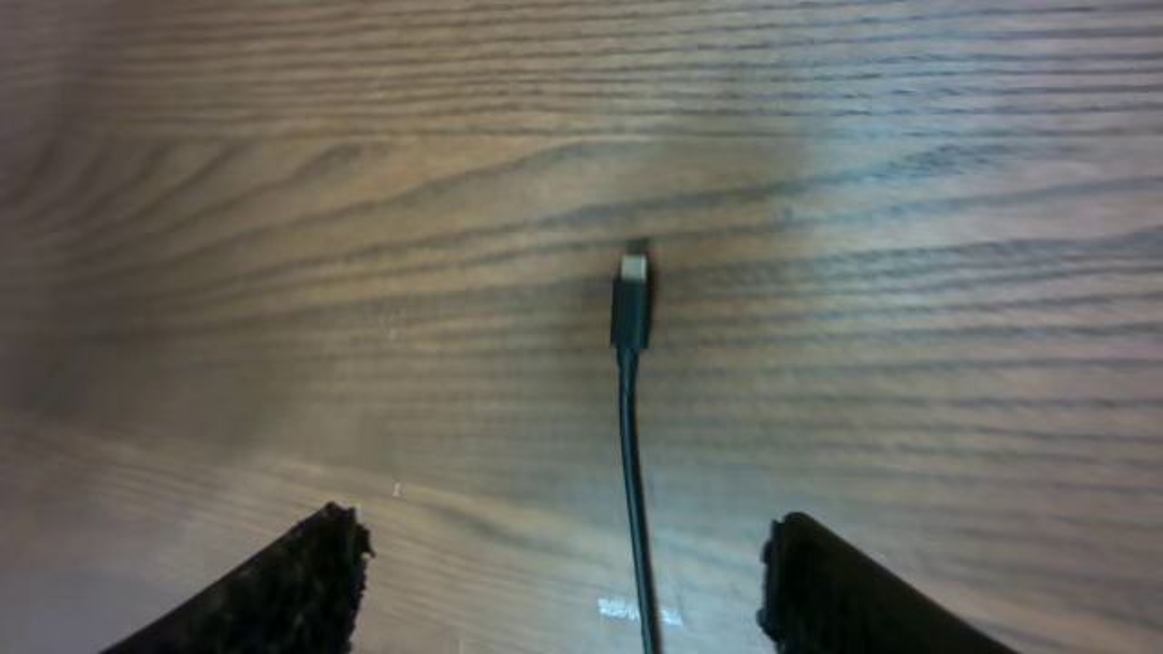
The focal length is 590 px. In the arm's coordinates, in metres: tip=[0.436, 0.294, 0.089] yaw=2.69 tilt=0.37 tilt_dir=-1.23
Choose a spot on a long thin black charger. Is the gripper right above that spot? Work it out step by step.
Long thin black charger: pixel (631, 282)
Where the gripper would land: (656, 389)
Error right in the picture ≈ -0.008 m
Error up in the picture ≈ 0.034 m
Picture right, in the arm's axes = (cos(yaw), sin(yaw)) = (cos(2.69), sin(2.69)) = (-0.900, 0.436)
Picture up, in the arm's axes = (-sin(yaw), cos(yaw)) = (-0.436, -0.900)
Move = error right · picture right + error up · picture up = -0.008 · (-0.900, 0.436) + 0.034 · (-0.436, -0.900) = (-0.008, -0.034) m
Goal = tip + move = (0.436, 0.294) + (-0.008, -0.034) = (0.428, 0.260) m
Distance to move = √((-0.008)² + (-0.034)²) = 0.035 m
Lined up (within 0.02 m)? 0.035 ≥ 0.02, so no
